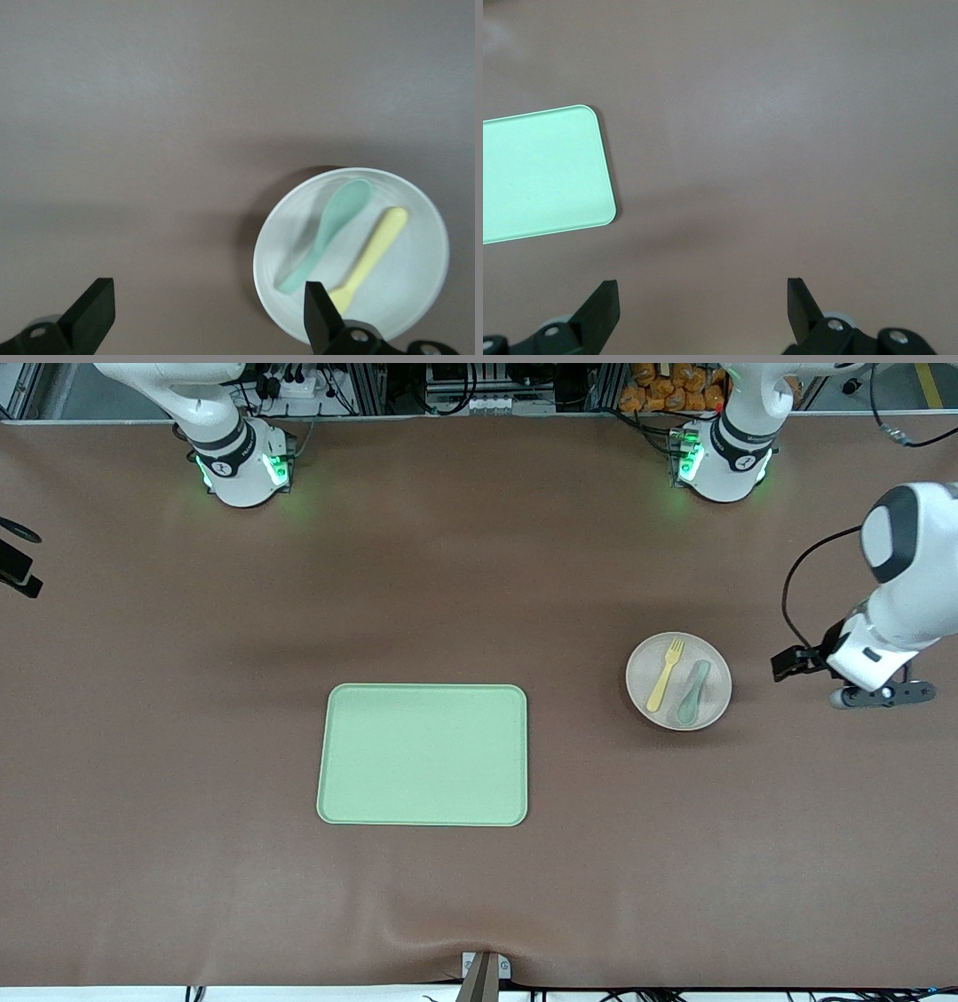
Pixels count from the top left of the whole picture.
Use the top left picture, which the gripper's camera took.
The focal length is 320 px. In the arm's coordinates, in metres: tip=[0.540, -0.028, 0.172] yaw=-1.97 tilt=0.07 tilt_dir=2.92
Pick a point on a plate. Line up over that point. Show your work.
Plate: at (415, 286)
Going straight down, the gripper lands at: (218, 210)
Offset right in the picture ≈ 0.214 m
Offset up in the picture ≈ -0.087 m
Picture right, in the arm's axes = (cos(yaw), sin(yaw)) = (cos(-1.97), sin(-1.97)) = (-0.389, -0.921)
Picture up, in the arm's axes = (-sin(yaw), cos(yaw)) = (0.921, -0.389)
Move = offset right × picture right + offset up × picture up = 0.214 × (-0.389, -0.921) + (-0.087) × (0.921, -0.389) = (-0.163, -0.163) m
Target = tip + move = (0.540, -0.028) + (-0.163, -0.163) = (0.377, -0.191) m
Distance to move = √((-0.163)² + (-0.163)²) = 0.231 m
Already lined up (within 0.02 m)? 0.231 ≥ 0.02, so no
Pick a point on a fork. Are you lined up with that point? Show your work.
Fork: at (374, 253)
Going straight down, the gripper lands at: (218, 210)
Offset right in the picture ≈ 0.165 m
Offset up in the picture ≈ -0.047 m
Picture right, in the arm's axes = (cos(yaw), sin(yaw)) = (cos(-1.97), sin(-1.97)) = (-0.389, -0.921)
Picture up, in the arm's axes = (-sin(yaw), cos(yaw)) = (0.921, -0.389)
Move = offset right × picture right + offset up × picture up = 0.165 × (-0.389, -0.921) + (-0.047) × (0.921, -0.389) = (-0.107, -0.134) m
Target = tip + move = (0.540, -0.028) + (-0.107, -0.134) = (0.433, -0.162) m
Distance to move = √((-0.107)² + (-0.134)²) = 0.171 m
Lined up (within 0.02 m)? 0.171 ≥ 0.02, so no
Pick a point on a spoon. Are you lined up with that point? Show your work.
Spoon: at (330, 232)
Going straight down, the gripper lands at: (218, 210)
Offset right in the picture ≈ 0.115 m
Offset up in the picture ≈ -0.020 m
Picture right, in the arm's axes = (cos(yaw), sin(yaw)) = (cos(-1.97), sin(-1.97)) = (-0.389, -0.921)
Picture up, in the arm's axes = (-sin(yaw), cos(yaw)) = (0.921, -0.389)
Move = offset right × picture right + offset up × picture up = 0.115 × (-0.389, -0.921) + (-0.020) × (0.921, -0.389) = (-0.063, -0.098) m
Target = tip + move = (0.540, -0.028) + (-0.063, -0.098) = (0.477, -0.126) m
Distance to move = √((-0.063)² + (-0.098)²) = 0.117 m
Lined up (within 0.02 m)? 0.117 ≥ 0.02, so no
